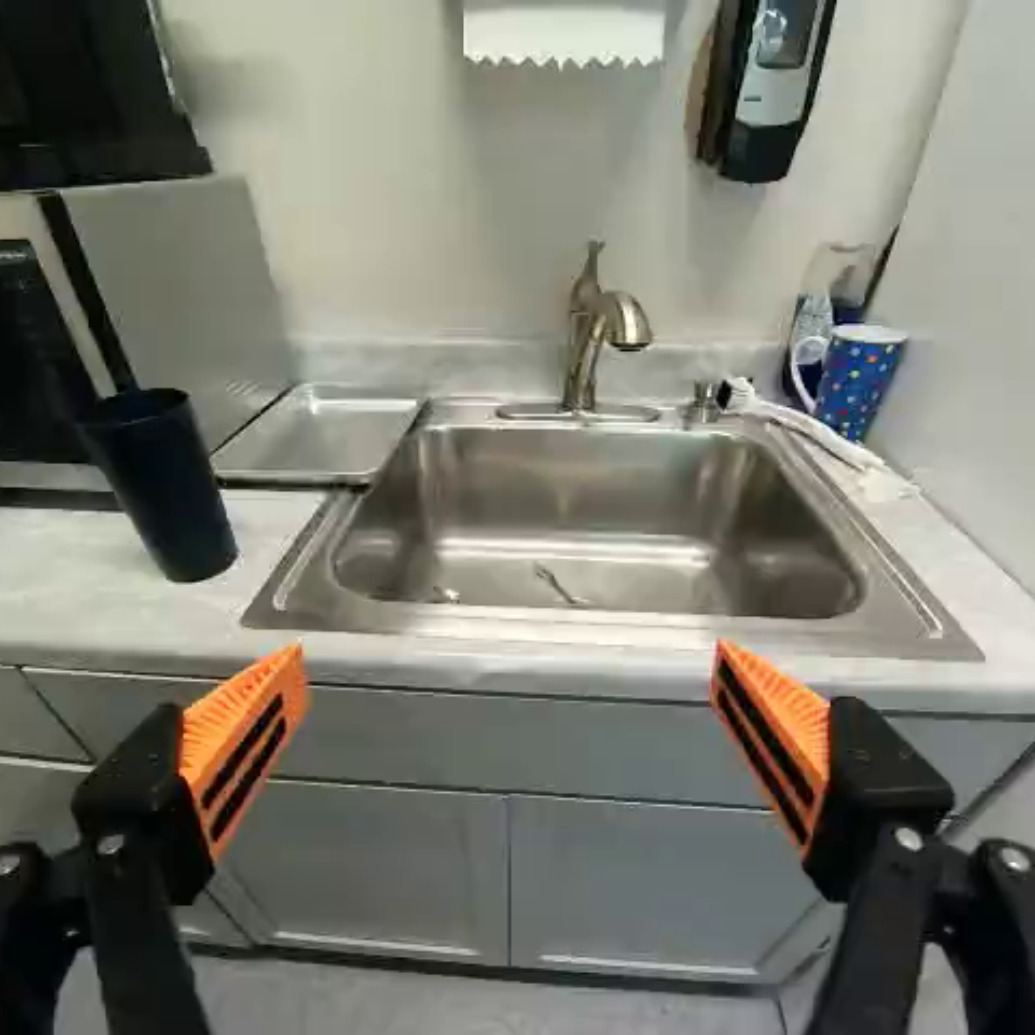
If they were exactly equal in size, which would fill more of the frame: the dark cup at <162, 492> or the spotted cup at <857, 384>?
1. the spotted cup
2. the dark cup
2
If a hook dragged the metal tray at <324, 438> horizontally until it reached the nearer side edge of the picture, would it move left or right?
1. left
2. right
1
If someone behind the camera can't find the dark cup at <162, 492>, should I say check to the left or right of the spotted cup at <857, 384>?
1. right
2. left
2
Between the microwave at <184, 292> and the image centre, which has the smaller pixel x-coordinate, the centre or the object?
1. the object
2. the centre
1
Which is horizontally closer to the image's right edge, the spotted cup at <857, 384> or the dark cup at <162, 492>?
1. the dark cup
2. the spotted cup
2
